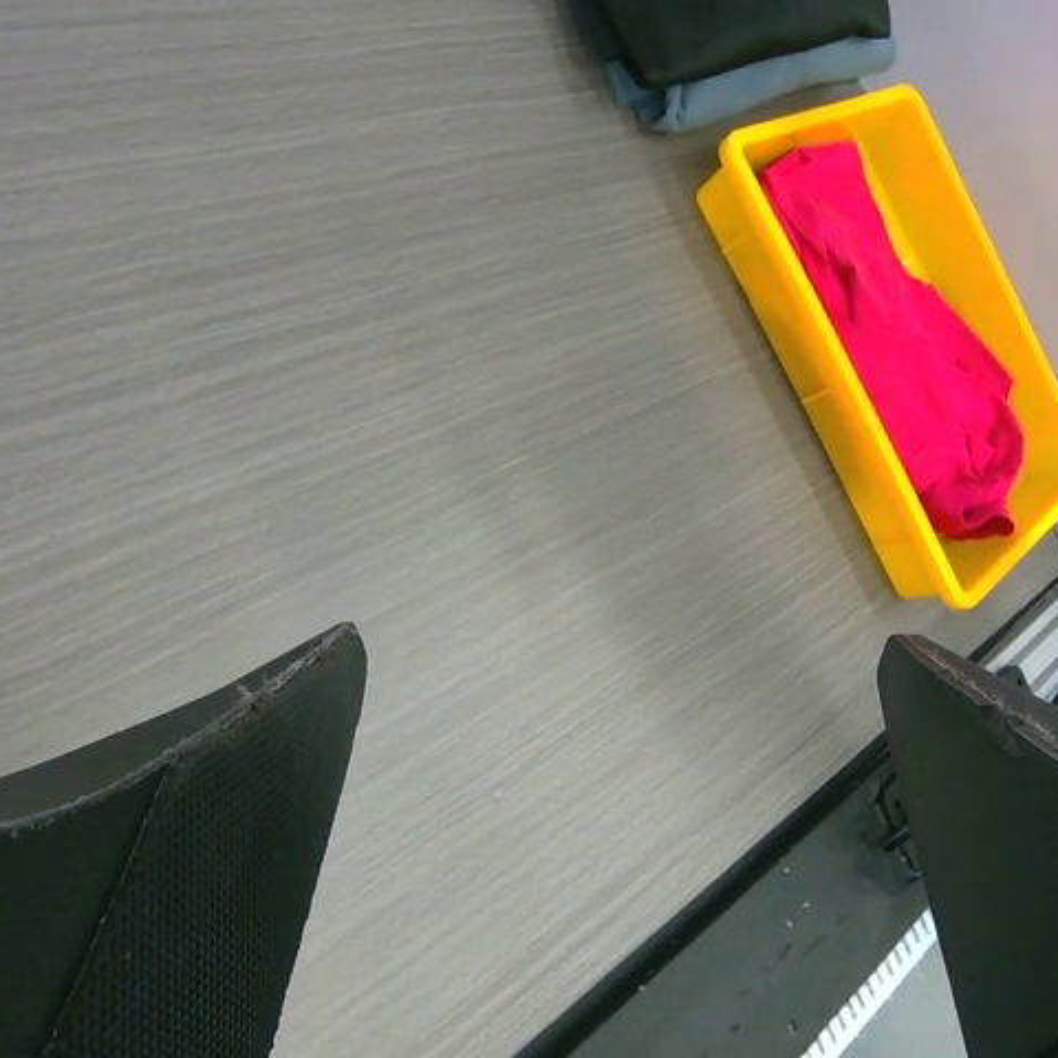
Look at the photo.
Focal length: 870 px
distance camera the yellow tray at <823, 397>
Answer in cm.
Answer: 62.3 centimetres
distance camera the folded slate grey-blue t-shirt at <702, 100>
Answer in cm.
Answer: 59.2 centimetres
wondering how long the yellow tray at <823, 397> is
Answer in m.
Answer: 0.373 metres
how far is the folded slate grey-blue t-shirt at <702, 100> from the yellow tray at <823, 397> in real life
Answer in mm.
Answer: 221 millimetres
